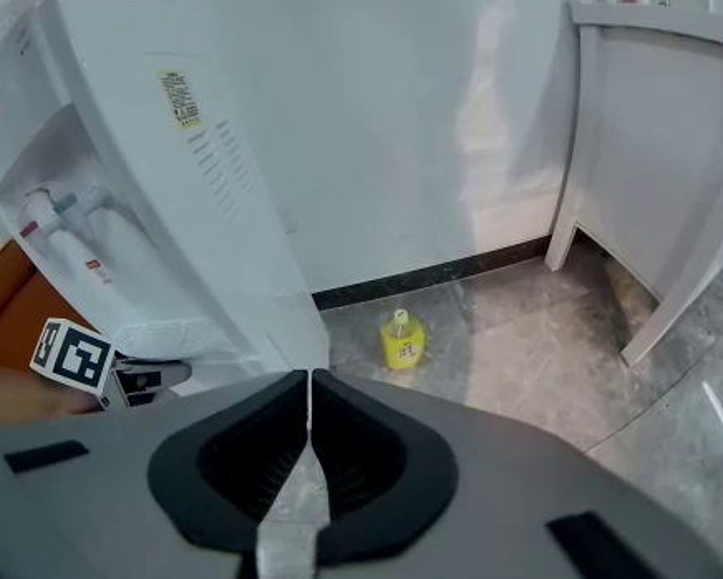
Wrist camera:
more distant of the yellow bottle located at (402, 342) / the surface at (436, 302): the surface at (436, 302)
